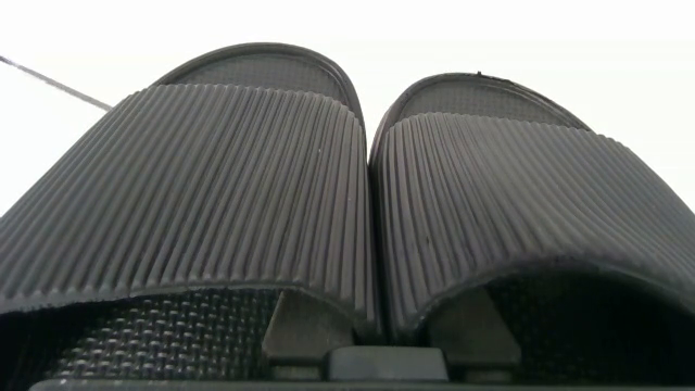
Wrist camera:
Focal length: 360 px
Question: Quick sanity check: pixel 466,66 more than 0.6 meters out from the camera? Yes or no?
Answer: No.

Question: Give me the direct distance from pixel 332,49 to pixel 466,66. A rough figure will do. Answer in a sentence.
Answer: Pixel 332,49 and pixel 466,66 are 12 centimeters apart.

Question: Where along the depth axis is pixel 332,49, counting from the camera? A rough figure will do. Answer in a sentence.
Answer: In this image, the depth of pixel 332,49 is roughly 32 centimeters.

